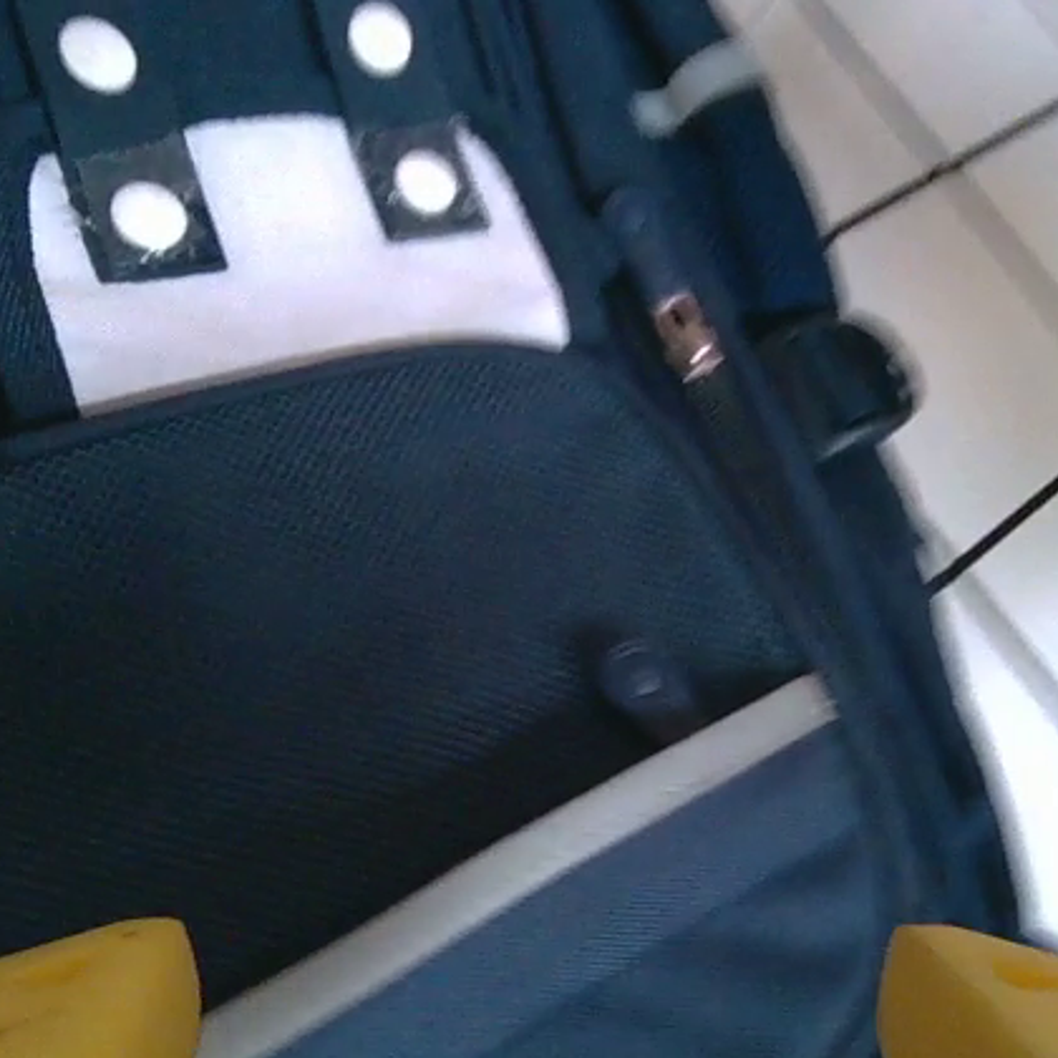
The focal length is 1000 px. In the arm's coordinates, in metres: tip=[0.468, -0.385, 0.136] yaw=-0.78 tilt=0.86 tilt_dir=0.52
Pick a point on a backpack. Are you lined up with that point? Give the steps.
Backpack: pixel (353, 631)
Where the gripper would land if lowered straight down: (423, 976)
Gap right in the image ≈ -0.011 m
Gap up in the image ≈ 0.055 m
Image right, in the arm's axes = (cos(yaw), sin(yaw)) = (cos(-0.78), sin(-0.78)) = (0.711, -0.703)
Image up, in the arm's axes = (-sin(yaw), cos(yaw)) = (0.703, 0.711)
Move = gap right × image right + gap up × image up = -0.011 × (0.711, -0.703) + 0.055 × (0.703, 0.711) = (0.031, 0.047) m
Goal = tip + move = (0.468, -0.385) + (0.031, 0.047) = (0.499, -0.338) m
Length of the move = √(0.031² + 0.047²) = 0.056 m
Lined up (within 0.02 m)? 0.056 ≥ 0.02, so no
